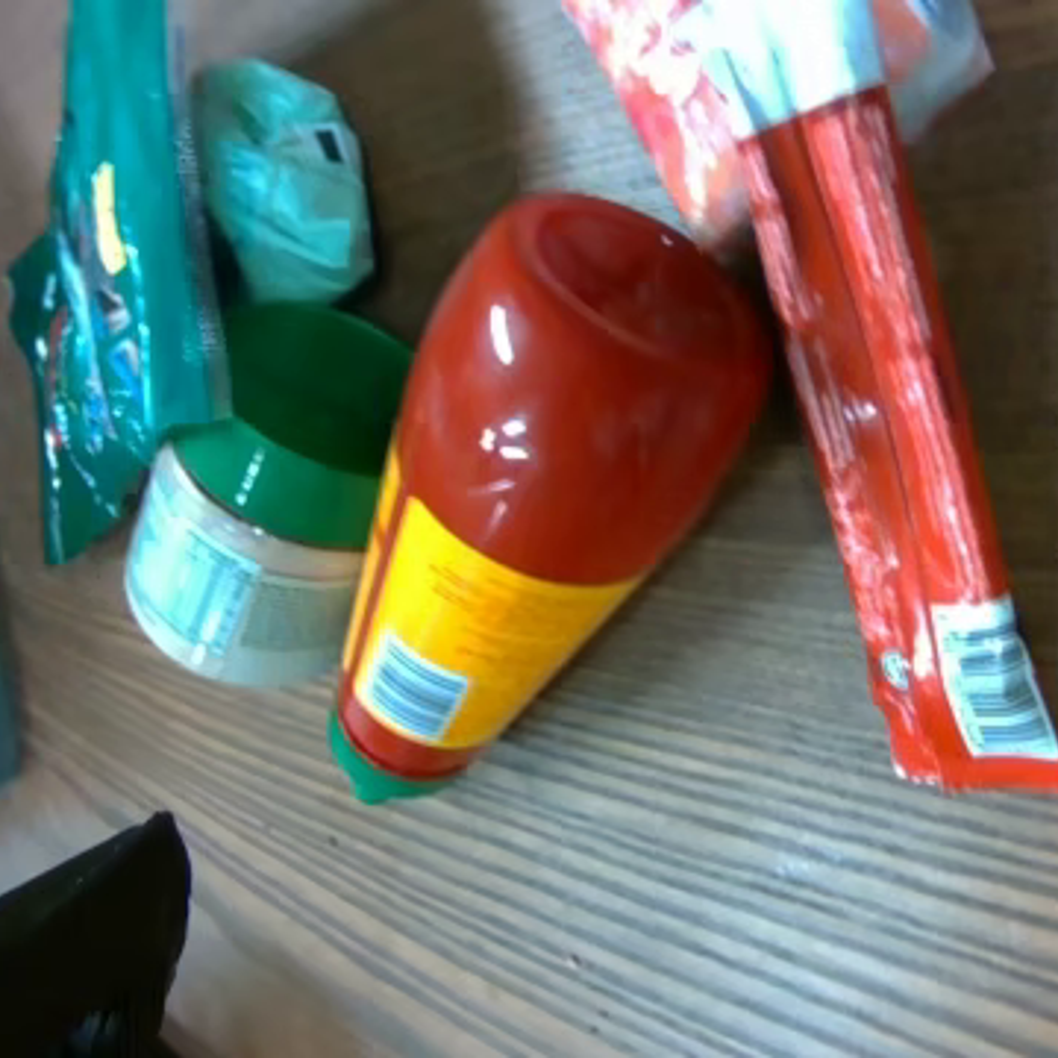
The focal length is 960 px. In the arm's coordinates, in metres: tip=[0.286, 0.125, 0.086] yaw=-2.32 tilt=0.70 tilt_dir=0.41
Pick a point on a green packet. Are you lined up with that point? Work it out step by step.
Green packet: at (110, 280)
Going straight down, the gripper lands at: (957, 667)
Gap right in the image ≈ -0.179 m
Gap up in the image ≈ 0.069 m
Image right, in the arm's axes = (cos(yaw), sin(yaw)) = (cos(-2.32), sin(-2.32)) = (-0.681, -0.732)
Image up, in the arm's axes = (-sin(yaw), cos(yaw)) = (0.732, -0.681)
Move = gap right × image right + gap up × image up = -0.179 × (-0.681, -0.732) + 0.069 × (0.732, -0.681) = (0.172, 0.084) m
Target = tip + move = (0.286, 0.125) + (0.172, 0.084) = (0.458, 0.209) m
Length of the move = √(0.172² + 0.084²) = 0.191 m
Lined up (within 0.02 m)? 0.191 ≥ 0.02, so no
